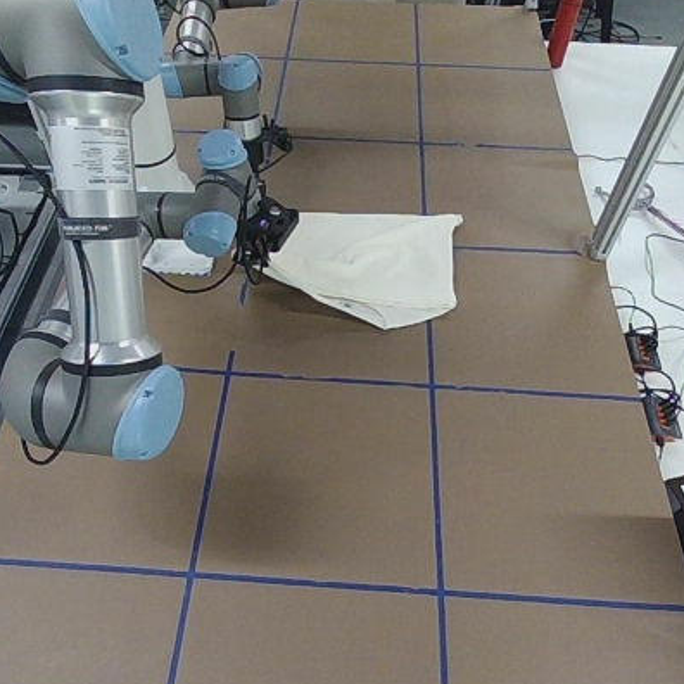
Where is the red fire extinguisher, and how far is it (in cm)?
(560, 42), 206.6 cm
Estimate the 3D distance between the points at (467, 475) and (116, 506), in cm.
61.0
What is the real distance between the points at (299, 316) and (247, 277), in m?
0.163
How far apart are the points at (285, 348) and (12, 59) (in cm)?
74.1
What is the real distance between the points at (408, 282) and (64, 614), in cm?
92.5
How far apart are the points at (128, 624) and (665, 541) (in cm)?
87.8
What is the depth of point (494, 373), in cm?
125.9
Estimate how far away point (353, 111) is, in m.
1.788
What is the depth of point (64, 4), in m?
0.590
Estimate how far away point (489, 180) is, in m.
1.613
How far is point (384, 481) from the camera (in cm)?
112.0
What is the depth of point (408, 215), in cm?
151.0
